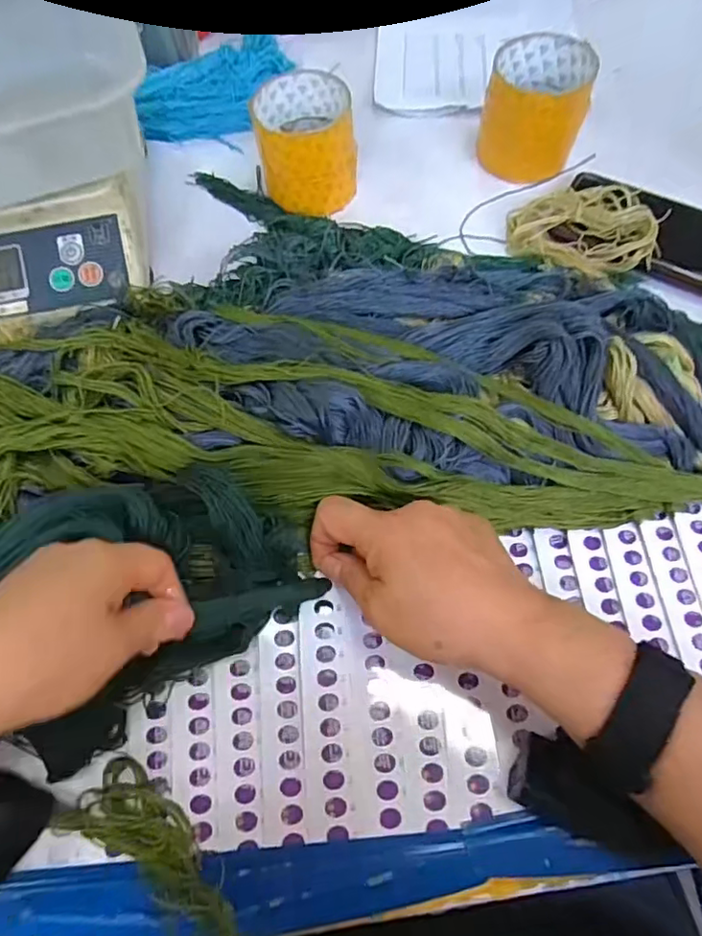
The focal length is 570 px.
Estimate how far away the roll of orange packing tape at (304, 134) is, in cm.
48.8
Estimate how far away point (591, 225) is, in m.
0.445
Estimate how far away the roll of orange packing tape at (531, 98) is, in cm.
49.3
